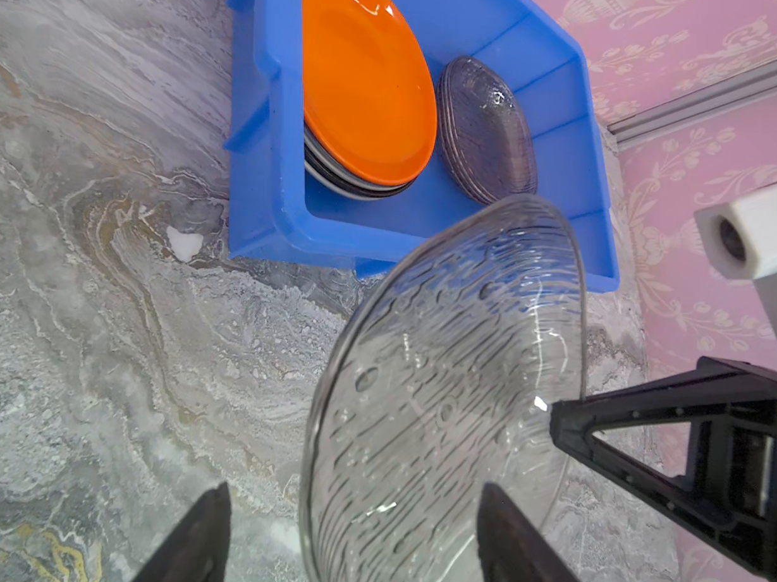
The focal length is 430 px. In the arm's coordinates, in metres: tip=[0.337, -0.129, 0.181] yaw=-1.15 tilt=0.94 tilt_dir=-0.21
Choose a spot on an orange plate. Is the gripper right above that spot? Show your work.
Orange plate: at (363, 71)
Spot straight below the gripper: (145, 438)
Offset right in the picture ≈ 0.114 m
Offset up in the picture ≈ 0.234 m
Picture right, in the arm's axes = (cos(yaw), sin(yaw)) = (cos(-1.15), sin(-1.15)) = (0.408, -0.913)
Picture up, in the arm's axes = (-sin(yaw), cos(yaw)) = (0.913, 0.408)
Move = offset right × picture right + offset up × picture up = 0.114 × (0.408, -0.913) + 0.234 × (0.913, 0.408) = (0.260, -0.009) m
Target = tip + move = (0.337, -0.129) + (0.260, -0.009) = (0.597, -0.138) m
Length of the move = √(0.260² + (-0.009)²) = 0.260 m
Lined up (within 0.02 m)? 0.260 ≥ 0.02, so no
